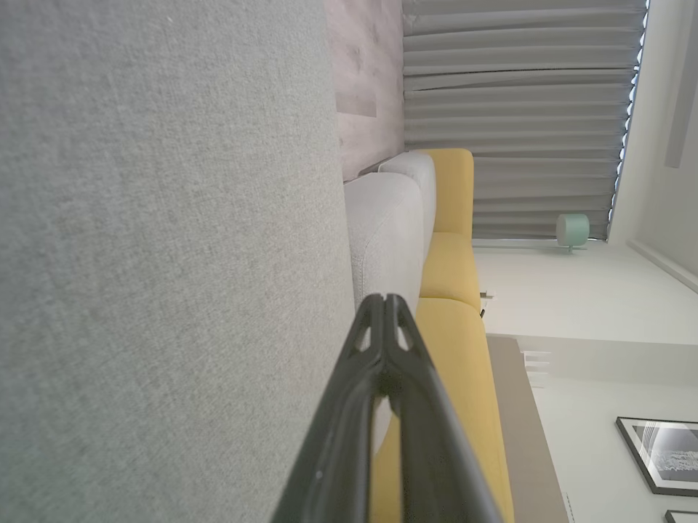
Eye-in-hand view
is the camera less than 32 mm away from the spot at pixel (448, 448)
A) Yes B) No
B
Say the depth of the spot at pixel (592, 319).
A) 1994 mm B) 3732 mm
A
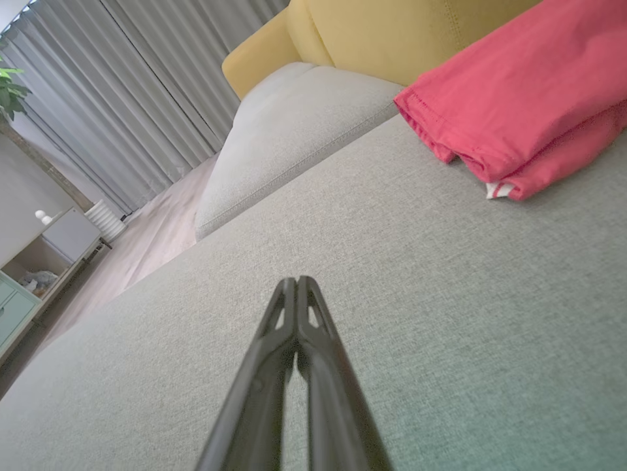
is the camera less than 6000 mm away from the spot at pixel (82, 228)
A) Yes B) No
A
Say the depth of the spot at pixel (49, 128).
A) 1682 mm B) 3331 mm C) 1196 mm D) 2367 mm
B
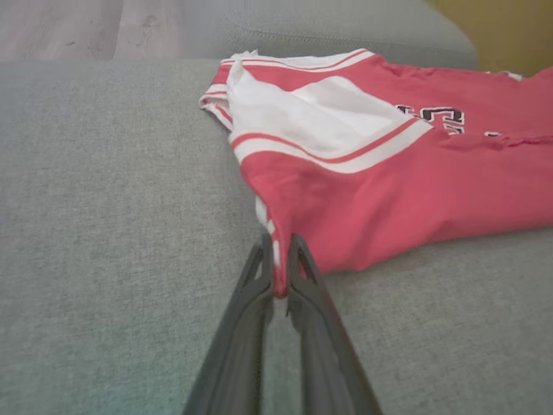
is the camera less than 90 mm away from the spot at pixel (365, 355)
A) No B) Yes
A
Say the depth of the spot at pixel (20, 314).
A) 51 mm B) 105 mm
B
